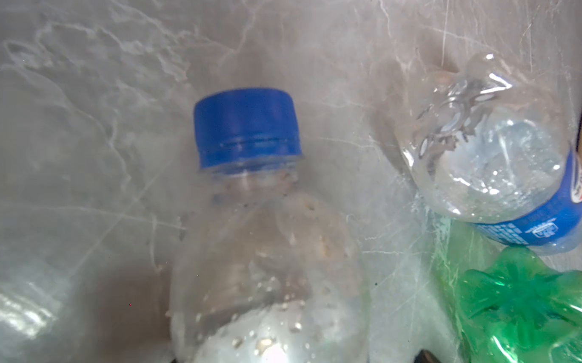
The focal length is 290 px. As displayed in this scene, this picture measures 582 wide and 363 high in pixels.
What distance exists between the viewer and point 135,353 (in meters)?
0.10

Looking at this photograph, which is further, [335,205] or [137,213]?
[335,205]

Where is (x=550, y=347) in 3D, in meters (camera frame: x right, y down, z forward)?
(0.107, 0.064, 0.107)

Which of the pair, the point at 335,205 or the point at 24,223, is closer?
the point at 24,223

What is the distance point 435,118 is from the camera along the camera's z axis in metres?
0.12

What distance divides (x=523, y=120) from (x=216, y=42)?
114 mm

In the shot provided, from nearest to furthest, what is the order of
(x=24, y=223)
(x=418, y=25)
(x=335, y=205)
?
(x=24, y=223) < (x=335, y=205) < (x=418, y=25)

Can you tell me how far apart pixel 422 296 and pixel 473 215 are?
0.218 feet

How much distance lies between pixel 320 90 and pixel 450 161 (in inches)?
2.48

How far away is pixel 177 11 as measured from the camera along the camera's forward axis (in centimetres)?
11.0

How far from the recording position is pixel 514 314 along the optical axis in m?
0.12

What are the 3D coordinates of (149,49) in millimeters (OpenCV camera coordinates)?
(-49, -42, 106)

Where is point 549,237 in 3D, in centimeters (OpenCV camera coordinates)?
(12.6, 2.6, 13.0)

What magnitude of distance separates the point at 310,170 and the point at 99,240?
0.08 m

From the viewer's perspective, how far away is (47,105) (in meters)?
0.09

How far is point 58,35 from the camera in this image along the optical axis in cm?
9.6

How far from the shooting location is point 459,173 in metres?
0.11

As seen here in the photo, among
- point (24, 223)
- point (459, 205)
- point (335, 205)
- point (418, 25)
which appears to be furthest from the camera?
point (418, 25)

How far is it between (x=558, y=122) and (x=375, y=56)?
0.08m

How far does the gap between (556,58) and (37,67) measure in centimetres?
32.4

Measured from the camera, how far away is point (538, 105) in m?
0.10

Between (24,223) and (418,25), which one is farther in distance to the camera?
(418,25)

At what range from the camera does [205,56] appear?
114 mm
